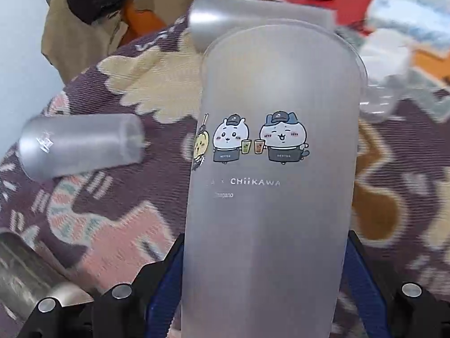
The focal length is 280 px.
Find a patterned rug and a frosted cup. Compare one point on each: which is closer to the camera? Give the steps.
Patterned rug: pixel (443, 204), depth ~ 23.1 cm
Frosted cup: pixel (269, 206), depth ~ 8.6 cm
Compare the depths: 8.6 < 23.1
Answer: frosted cup
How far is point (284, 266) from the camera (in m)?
0.082
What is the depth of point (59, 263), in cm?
23.7
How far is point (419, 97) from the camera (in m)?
0.297
